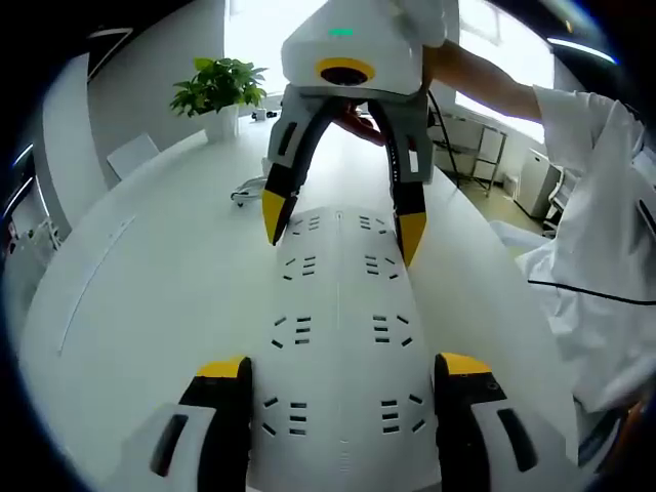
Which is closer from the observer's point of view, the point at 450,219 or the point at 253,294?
the point at 253,294

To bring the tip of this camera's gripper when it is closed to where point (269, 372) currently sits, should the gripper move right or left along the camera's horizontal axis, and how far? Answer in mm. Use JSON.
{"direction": "left", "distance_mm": 31}

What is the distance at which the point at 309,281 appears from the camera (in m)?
0.14

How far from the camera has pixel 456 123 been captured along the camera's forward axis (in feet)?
5.86

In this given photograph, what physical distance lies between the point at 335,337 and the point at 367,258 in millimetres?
63

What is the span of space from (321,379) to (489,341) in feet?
0.42

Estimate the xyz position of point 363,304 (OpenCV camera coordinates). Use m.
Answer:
(0.015, 0.027, 0.122)

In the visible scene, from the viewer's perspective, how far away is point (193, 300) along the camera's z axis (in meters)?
0.15

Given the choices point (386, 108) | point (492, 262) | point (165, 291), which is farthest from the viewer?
point (492, 262)

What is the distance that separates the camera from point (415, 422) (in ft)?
0.23

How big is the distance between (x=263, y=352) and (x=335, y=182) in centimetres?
25.0

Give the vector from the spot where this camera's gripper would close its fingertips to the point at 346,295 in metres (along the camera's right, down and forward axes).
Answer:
(0.008, -0.028, 0.001)

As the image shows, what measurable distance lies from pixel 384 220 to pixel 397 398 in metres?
0.14

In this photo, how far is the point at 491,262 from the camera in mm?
182

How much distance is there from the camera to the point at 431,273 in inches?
6.89

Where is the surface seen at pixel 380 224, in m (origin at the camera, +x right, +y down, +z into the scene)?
(0.036, -0.027, 0.176)

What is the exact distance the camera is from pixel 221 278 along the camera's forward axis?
0.17 m

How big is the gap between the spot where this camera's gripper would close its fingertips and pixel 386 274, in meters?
0.06

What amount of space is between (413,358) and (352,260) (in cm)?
7.4

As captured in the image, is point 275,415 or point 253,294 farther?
point 253,294

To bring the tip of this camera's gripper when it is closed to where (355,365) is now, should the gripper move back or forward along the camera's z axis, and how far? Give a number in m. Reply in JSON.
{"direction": "back", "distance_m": 0.031}

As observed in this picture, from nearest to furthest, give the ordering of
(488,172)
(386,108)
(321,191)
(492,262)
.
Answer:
(386,108) < (492,262) < (321,191) < (488,172)

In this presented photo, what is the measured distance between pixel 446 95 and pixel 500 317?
8.328ft

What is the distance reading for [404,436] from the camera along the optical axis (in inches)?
2.61

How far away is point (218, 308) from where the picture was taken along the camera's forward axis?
15.1 centimetres

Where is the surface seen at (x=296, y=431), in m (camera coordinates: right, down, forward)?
(-0.017, 0.074, 0.069)
